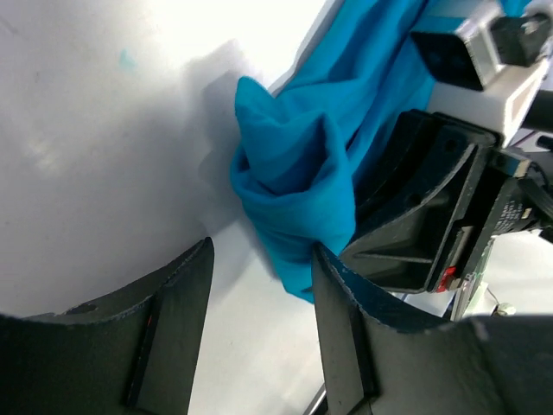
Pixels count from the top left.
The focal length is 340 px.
Depth estimate for the spot at pixel (x=376, y=214), please. [centimetres]
19.7 cm
Checking: how far is the spot at pixel (x=213, y=309) from my camera right now (centimetres)?
17.7 cm
Estimate the camera's range to the spot at pixel (x=377, y=317). [centimetres]
7.1 cm
Please tell me the depth of the spot at pixel (x=384, y=66) as seen from the camera. [centimetres]
18.6 cm
What's the camera depth reading for the spot at pixel (x=238, y=61) (centimetres)?
13.1 cm
Based on this photo, what's the distance between the spot at pixel (x=53, y=136) and the spot at pixel (x=376, y=214) (centimetres)?
16.1 cm
Guess how far the spot at pixel (x=53, y=136) is from the lens. [centimetres]
9.4 cm
Using depth, how far is the spot at pixel (x=238, y=61) from the spot at pixel (x=377, y=317) (centimetres)?
10.7 cm
